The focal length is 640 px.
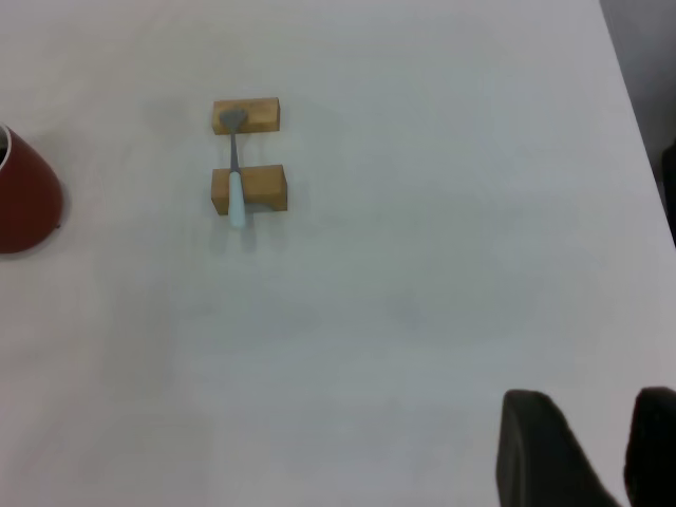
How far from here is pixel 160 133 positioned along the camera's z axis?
61.4 cm

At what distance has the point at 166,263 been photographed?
1.791 feet

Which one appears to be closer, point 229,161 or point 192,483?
point 192,483

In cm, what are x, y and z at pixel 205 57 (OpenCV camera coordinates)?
(-12.9, -20.5, 65.8)

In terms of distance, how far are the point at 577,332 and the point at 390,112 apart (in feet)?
0.859

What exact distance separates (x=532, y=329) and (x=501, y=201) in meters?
0.119

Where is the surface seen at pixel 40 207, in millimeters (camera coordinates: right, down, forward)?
(-246, -43, 546)

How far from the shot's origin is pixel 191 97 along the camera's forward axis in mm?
633

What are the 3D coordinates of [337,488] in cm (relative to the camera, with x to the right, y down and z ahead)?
(0.4, 16.0, 44.9)

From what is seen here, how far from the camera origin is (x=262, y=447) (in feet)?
1.531

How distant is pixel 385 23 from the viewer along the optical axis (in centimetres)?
66.4

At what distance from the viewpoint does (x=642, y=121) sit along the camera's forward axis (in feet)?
3.141

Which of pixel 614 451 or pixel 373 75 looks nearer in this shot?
pixel 614 451

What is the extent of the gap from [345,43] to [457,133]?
15.8 cm

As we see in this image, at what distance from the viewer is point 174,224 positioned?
1.851 feet

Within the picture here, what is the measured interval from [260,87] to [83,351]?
29.9cm

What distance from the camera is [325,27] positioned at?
66.7 cm

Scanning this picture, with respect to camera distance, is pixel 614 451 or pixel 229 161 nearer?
pixel 614 451

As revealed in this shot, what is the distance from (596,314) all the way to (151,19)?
52.9 cm

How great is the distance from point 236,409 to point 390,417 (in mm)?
115

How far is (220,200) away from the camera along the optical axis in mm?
549
